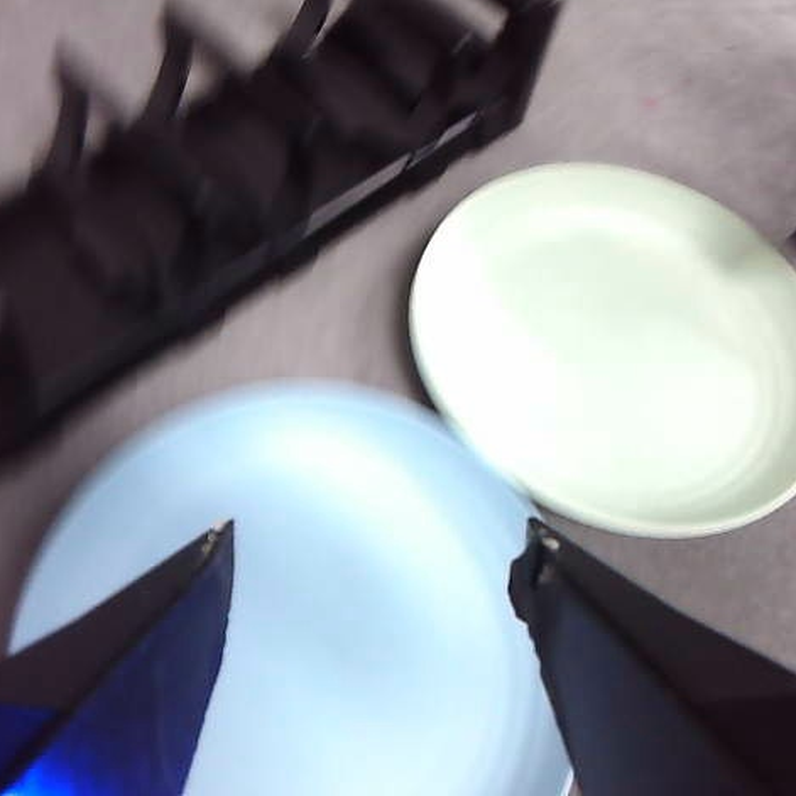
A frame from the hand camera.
Which way, left or right, is the wrong direction to pan the camera to centre the green plate located at (616, 340)?
left
Pushing the green plate located at (616, 340) rightward: does that bring it nearer the image centre?
no
